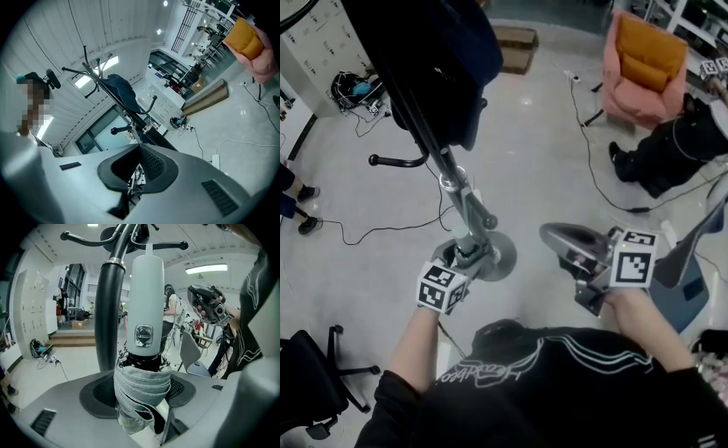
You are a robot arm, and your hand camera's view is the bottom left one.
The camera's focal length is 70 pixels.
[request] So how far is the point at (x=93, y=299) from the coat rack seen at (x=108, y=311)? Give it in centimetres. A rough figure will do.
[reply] 834 centimetres
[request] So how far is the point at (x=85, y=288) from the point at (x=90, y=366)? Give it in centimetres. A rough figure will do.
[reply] 759 centimetres
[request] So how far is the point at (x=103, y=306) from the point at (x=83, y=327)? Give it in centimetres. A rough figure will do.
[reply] 290 centimetres
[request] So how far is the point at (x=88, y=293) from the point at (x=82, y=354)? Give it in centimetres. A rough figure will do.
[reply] 737 centimetres
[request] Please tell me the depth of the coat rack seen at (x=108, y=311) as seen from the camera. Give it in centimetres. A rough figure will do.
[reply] 12 centimetres
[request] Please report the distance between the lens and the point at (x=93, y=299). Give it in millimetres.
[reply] 5634 millimetres
